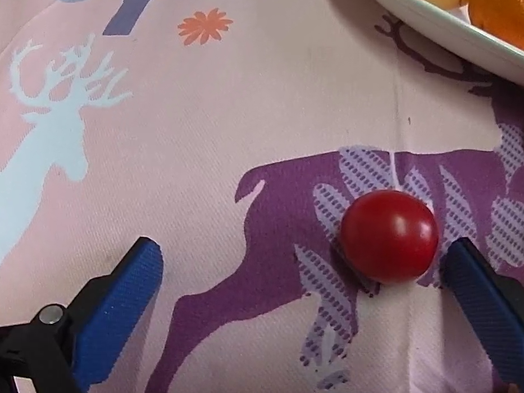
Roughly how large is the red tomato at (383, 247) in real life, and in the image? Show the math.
Real size ≈ 2.8 cm
Edges: (370, 278), (407, 193)
Size in pixels = √((407 − 370)² + (278 − 193)²) = 93 px
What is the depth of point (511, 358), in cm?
6.1
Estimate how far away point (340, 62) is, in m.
0.168
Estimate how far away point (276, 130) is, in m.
0.144
